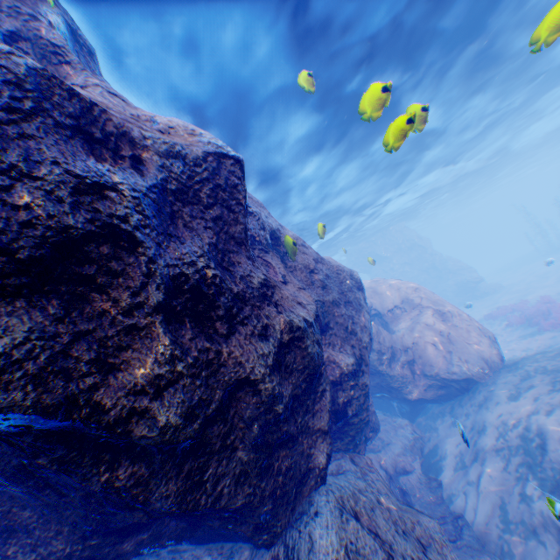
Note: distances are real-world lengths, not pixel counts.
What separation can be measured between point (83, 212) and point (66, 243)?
0.28m

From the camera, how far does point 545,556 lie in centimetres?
466

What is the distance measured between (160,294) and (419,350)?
34.5 ft

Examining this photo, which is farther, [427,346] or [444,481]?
[427,346]

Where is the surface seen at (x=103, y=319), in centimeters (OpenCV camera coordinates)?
(-139, 31, 221)

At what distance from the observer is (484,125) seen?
19.4 m

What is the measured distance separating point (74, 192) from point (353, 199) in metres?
21.3

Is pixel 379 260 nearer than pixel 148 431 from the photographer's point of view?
No

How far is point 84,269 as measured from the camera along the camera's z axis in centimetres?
212

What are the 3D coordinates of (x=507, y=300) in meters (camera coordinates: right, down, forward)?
(20.25, 1.83, 24.97)

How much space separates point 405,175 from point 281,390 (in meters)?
22.7

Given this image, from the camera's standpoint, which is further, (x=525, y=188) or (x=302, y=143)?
(x=525, y=188)

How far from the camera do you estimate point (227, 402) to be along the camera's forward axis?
2.91 m

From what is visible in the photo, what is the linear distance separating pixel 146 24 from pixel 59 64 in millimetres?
2841

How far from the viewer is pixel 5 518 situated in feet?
10.4

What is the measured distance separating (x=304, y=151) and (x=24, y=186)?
12.1 m

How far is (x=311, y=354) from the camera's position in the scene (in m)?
3.92

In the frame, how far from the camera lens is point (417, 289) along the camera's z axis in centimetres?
1320

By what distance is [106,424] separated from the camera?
2.01 meters

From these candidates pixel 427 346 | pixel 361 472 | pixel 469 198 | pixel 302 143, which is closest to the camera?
pixel 361 472

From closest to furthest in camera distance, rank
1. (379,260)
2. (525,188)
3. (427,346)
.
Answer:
(427,346) < (379,260) < (525,188)

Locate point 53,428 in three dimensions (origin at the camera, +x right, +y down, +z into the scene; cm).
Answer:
(-156, 102, 193)

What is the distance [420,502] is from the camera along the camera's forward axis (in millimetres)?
7547
